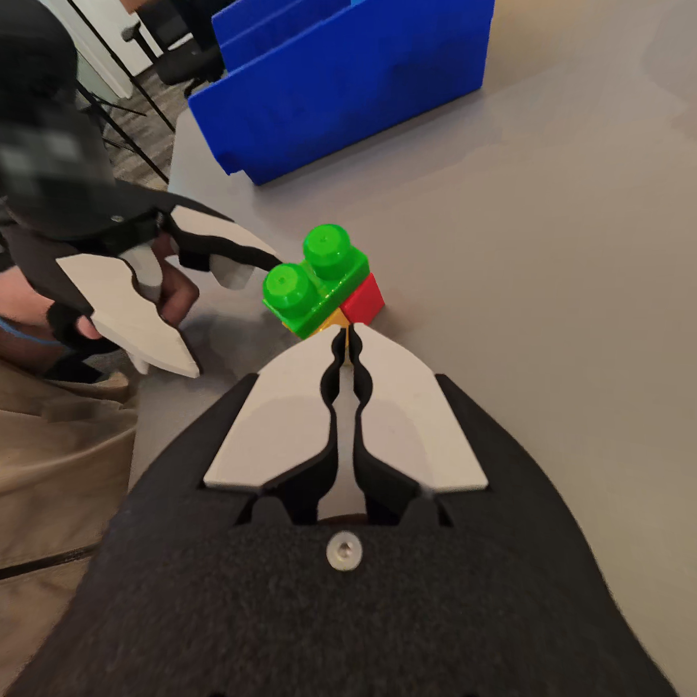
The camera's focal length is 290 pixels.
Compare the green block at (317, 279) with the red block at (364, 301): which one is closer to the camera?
green block
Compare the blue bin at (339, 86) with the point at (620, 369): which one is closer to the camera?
point at (620, 369)
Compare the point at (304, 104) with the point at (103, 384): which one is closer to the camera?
point at (304, 104)
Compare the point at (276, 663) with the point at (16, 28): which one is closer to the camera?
point at (276, 663)
